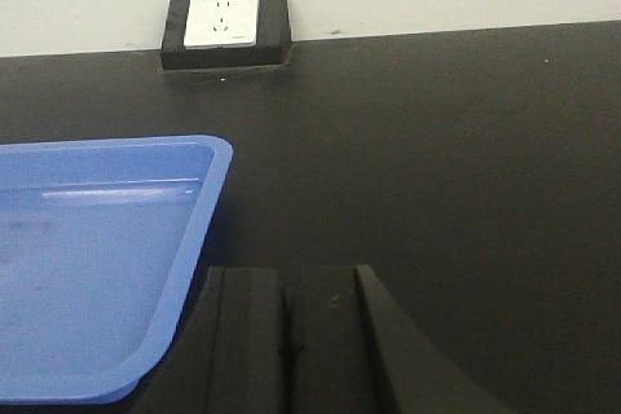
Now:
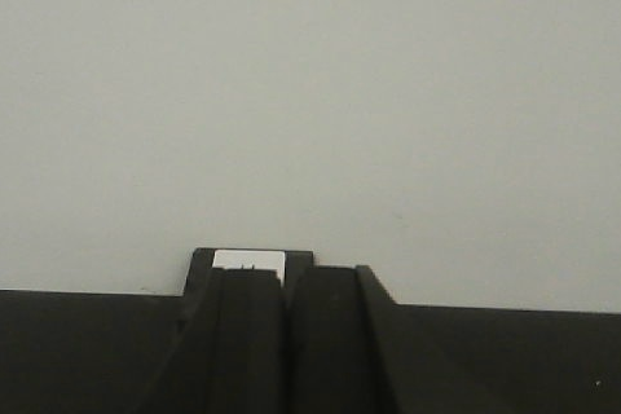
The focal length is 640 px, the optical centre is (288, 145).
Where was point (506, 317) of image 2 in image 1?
[471, 28]
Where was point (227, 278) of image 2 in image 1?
on the gripper
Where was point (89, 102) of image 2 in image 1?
out of view
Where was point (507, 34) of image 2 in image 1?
out of view
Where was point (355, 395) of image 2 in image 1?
on the gripper
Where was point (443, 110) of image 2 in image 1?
out of view
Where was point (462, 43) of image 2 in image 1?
out of view
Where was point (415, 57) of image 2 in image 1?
out of view
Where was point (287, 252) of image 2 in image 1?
out of view
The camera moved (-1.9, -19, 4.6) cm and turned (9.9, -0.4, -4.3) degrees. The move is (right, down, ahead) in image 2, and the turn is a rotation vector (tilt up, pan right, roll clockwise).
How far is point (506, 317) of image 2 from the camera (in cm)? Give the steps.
Same point in image 1: (471, 28)
Lens distortion: small
Without the rotation = (471, 28) rotated by (-9.9, 0.4, 4.3) degrees = (477, 154)
Shift in y = 154 − 317 = -163 px
Pixels from centre = 154 − 145 = 9 px
Depth = (focal length × move down − pixels from centre × move ahead) ÷ shift = (640 × (-19) − 9 × 4.6) ÷ (-163) = (-12160 − 41.4) ÷ (-163) = -12201.4 ÷ (-163) = 74.9 cm
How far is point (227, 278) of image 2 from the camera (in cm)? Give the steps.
Same point in image 1: it moves with the camera, so can't triangulate
Depth ≈ 11.4 cm
